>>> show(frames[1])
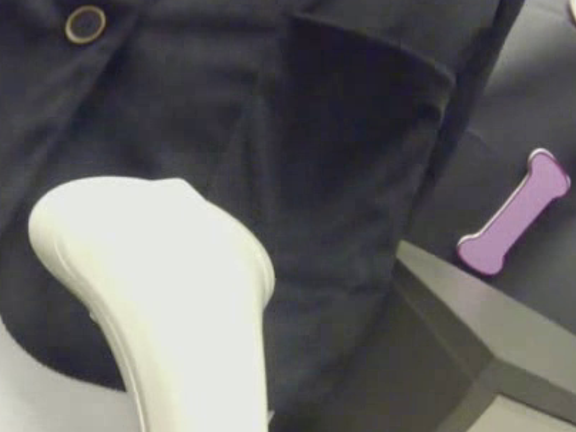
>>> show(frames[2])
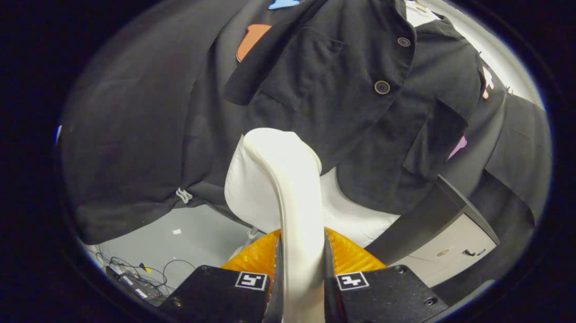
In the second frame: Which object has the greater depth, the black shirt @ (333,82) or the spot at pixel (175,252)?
The spot at pixel (175,252).

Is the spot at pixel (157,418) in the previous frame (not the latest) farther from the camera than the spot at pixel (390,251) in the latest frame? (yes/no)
No.

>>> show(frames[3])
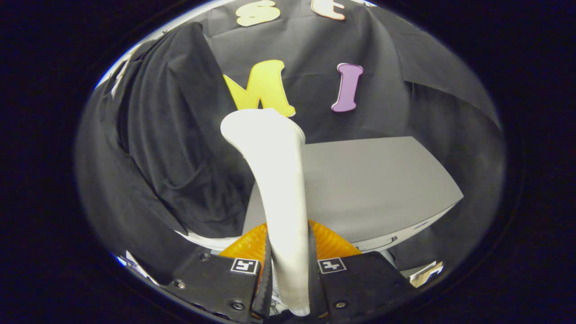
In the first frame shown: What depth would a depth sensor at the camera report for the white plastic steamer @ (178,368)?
0.113 m.

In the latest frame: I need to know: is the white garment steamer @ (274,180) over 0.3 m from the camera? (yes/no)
No.

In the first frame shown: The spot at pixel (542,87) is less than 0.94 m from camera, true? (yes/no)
Yes.

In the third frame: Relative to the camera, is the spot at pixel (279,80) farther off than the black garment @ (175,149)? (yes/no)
Yes.

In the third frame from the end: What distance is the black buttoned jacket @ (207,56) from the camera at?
0.210 m.

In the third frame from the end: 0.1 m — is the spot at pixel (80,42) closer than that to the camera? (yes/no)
No.

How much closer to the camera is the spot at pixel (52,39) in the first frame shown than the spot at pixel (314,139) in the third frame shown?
0.529 m.

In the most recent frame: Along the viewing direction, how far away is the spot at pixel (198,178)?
0.197 m.

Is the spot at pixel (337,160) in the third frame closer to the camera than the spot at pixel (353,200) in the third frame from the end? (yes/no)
No.

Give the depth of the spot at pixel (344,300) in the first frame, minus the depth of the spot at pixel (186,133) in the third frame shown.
0.083 m.

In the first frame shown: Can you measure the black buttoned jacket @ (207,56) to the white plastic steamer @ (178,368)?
0.166 m.

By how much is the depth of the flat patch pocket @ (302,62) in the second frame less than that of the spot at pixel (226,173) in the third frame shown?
0.041 m.

